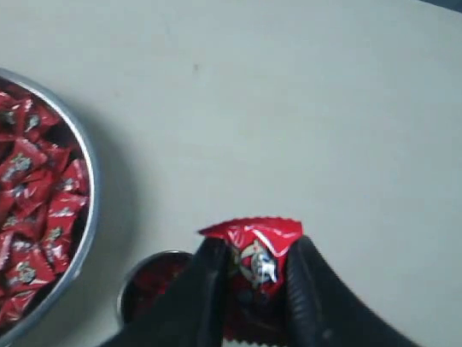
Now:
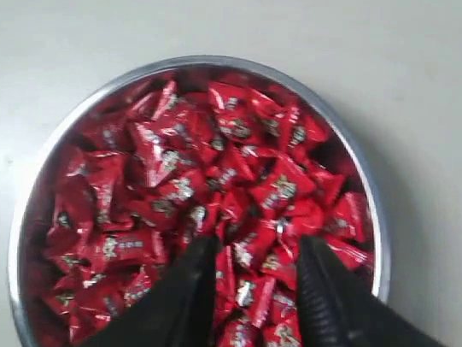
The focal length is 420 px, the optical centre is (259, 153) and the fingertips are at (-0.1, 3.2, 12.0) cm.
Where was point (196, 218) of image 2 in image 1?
out of view
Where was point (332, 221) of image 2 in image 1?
[62, 182]
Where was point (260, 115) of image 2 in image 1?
out of view
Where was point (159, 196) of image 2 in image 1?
out of view
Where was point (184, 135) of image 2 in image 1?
out of view
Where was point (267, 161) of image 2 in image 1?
[5, 145]
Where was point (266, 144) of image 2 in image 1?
[4, 130]
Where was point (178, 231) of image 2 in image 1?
out of view
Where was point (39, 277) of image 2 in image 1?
out of view
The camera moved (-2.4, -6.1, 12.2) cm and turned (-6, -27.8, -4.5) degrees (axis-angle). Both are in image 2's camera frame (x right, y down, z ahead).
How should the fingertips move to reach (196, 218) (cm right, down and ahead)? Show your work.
Same point in image 1: out of view, so can't triangulate
Estimated depth ≈ 27.2 cm
Right of the camera = (x − centre x) × depth / focal length = (196 − 259) × 27.2 / 420 = -4.1 cm
Down from the camera = (y − centre y) × depth / focal length = (218 − 153) × 27.2 / 420 = 4.2 cm
Offset = (right, down, depth) − fingertips = (-4.1, 4.2, 27.2) − (-0.1, 3.2, 12.0) = (-4.0, 1.0, 15.2) cm
Between the fingers? no
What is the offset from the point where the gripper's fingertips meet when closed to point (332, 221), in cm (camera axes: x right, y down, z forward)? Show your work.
Same point in image 1: (62, 182)
Lens distortion: small
Corrected for the turn = (62, 182) rotated by (6, 27.8, 4.5) degrees = (279, 130)
Parallax in y = 130 − 221 = -91 px
Pixels from centre = 130 − 153 = -23 px
Depth = (focal length × move down − pixels from centre × move ahead) / parallax = (420 × (-6.1) − (-23) × 12.2) / (-91) = (-2562 − (-280.6)) / (-91) = -2281.4 / (-91) = 25.1 cm
Right of the camera = (x − centre x) × depth / focal length = (332 − 259) × 25.1 / 420 = 4.4 cm
Down from the camera = (y − centre y) × depth / focal length = (221 − 153) × 25.1 / 420 = 4.1 cm
Offset = (right, down, depth) − fingertips = (4.4, 4.1, 25.1) − (-0.1, 3.2, 12.0) = (4.5, 0.9, 13.1) cm
Between the fingers? no
